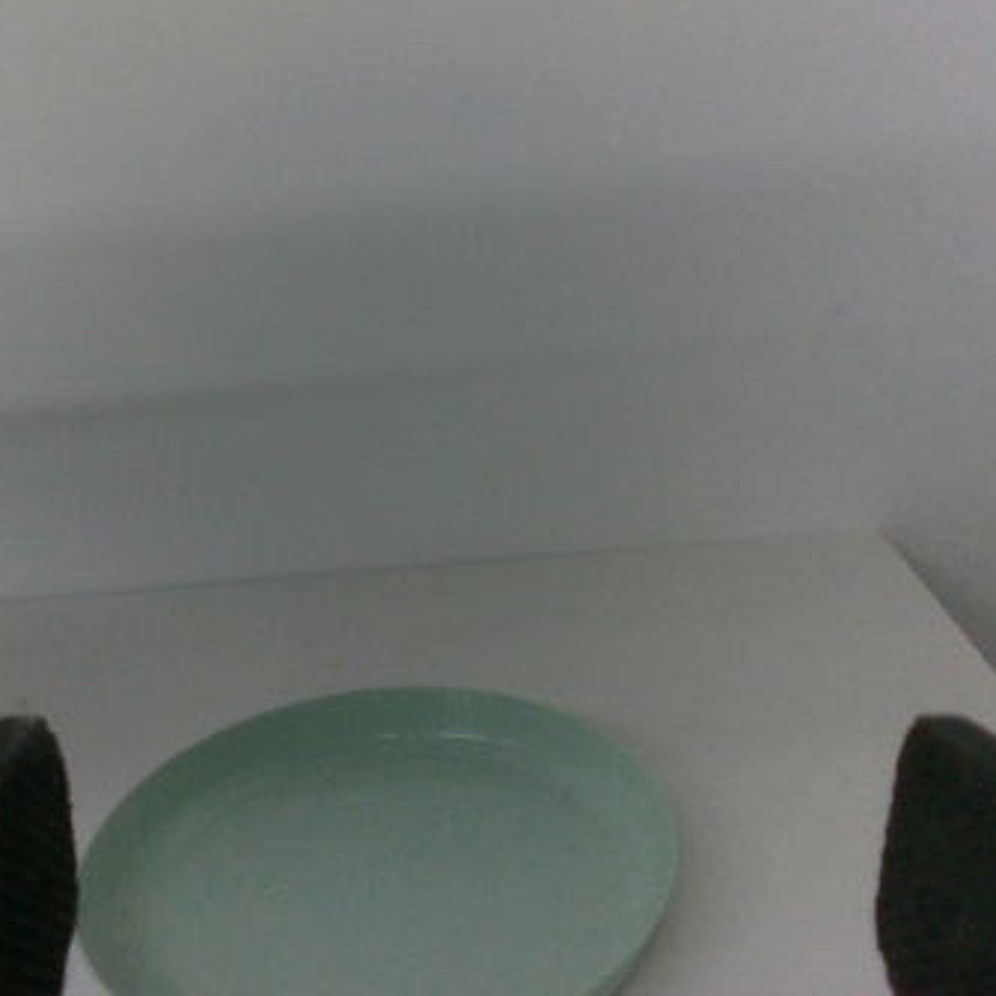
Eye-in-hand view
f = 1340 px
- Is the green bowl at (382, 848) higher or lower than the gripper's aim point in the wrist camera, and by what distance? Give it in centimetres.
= 20.9 down
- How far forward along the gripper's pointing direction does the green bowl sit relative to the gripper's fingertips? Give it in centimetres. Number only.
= 27.9
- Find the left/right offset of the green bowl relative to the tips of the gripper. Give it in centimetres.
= 1.7 left
